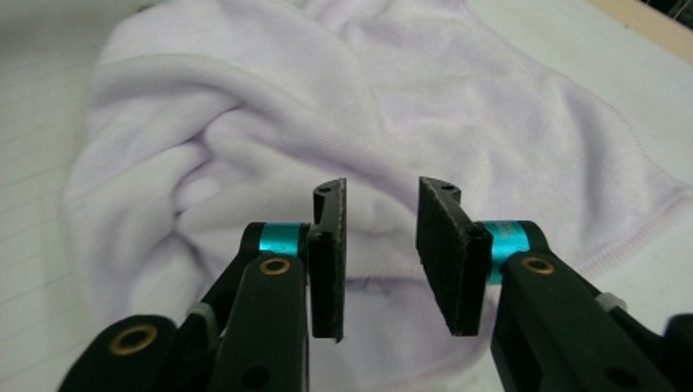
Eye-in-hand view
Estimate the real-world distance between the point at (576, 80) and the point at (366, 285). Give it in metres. 0.207m
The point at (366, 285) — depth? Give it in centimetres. 17.4cm
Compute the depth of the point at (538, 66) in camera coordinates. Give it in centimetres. 25.3cm
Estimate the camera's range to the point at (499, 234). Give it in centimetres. 8.0cm
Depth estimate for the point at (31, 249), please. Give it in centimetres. 19.0cm
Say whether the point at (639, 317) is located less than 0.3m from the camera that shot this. yes
